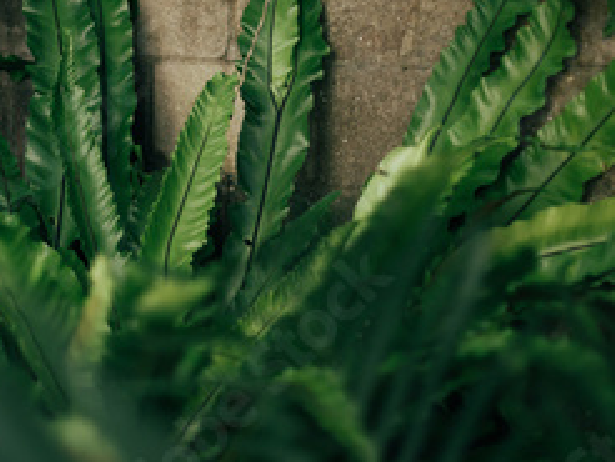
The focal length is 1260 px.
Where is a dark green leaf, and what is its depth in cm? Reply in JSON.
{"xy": [108, 41], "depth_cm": 200.3}
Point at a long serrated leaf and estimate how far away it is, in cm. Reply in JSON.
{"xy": [46, 48], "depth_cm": 197.7}
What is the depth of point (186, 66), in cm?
203.3
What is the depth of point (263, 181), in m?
1.840
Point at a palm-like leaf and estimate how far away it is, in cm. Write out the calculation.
Pixel: (191, 181)
Opposite edges: (163, 273), (226, 76)
Span in pixels = sqrt((226 - 163)^2 + (273 - 76)^2) = 207 px
Actual span ≈ 28.5 cm
Distance = focal length * actual span / span in pixels = 1260 * 28.5 / 207 = 173.5 cm
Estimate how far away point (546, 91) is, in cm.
177.8
